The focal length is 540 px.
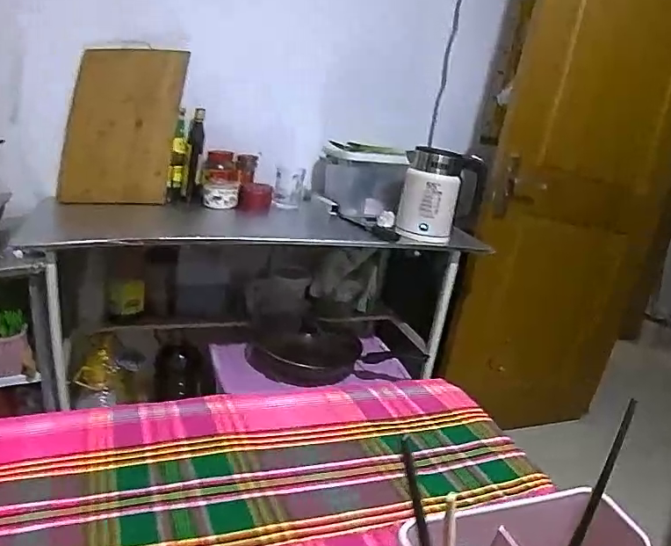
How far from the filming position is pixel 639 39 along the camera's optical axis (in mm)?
1467

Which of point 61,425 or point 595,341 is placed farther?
point 595,341

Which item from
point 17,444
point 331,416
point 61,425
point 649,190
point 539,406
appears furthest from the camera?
point 539,406

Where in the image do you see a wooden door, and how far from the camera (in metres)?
(589, 169), 1.592 metres

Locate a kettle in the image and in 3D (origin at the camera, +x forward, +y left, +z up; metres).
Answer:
(431, 195), at (1.337, -0.232, 0.199)

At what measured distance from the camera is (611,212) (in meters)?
1.70

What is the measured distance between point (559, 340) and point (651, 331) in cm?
190.7

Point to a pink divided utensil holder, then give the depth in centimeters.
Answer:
(607,520), 28.0 centimeters

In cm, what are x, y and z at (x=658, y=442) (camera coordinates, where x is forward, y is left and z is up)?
(195.5, -140.0, -67.5)

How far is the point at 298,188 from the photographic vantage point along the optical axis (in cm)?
155.5

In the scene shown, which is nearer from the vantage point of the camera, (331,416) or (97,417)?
(97,417)

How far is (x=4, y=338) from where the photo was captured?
1.05m

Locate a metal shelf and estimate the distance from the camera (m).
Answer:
(256, 239), 1.220 m

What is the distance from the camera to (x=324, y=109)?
1.64 m

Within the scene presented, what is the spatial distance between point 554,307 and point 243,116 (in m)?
1.19

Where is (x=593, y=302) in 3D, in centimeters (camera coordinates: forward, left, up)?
(182.7, -93.6, -7.5)

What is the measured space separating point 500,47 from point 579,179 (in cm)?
56.4

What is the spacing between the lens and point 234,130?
5.128ft

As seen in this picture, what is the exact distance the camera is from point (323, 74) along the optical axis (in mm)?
1599

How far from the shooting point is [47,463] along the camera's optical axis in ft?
1.49

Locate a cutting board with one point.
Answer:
[124,125]

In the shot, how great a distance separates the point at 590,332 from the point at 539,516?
1.80 m
